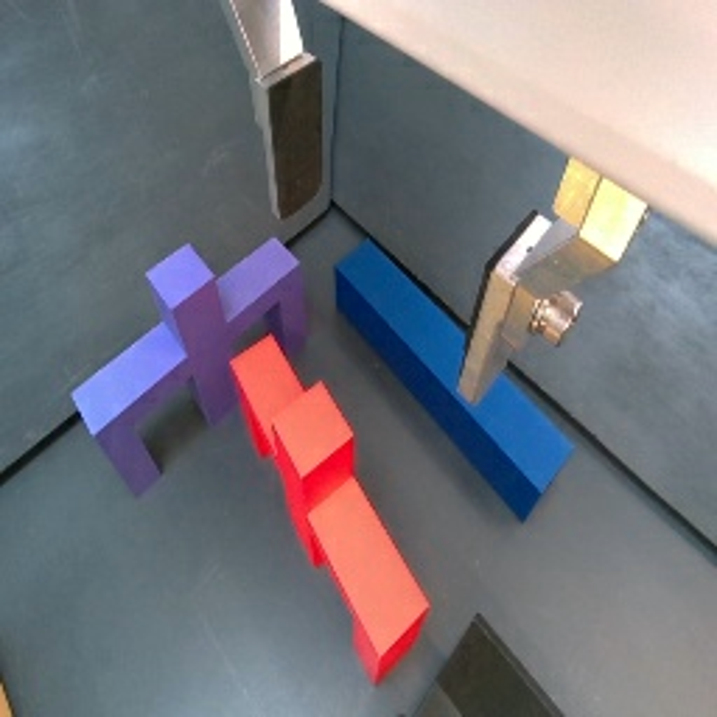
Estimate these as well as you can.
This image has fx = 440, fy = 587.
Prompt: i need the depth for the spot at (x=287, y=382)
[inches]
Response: 10.6 inches

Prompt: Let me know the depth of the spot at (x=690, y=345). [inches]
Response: 11.4 inches

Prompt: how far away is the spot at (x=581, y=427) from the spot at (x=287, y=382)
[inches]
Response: 8.8 inches

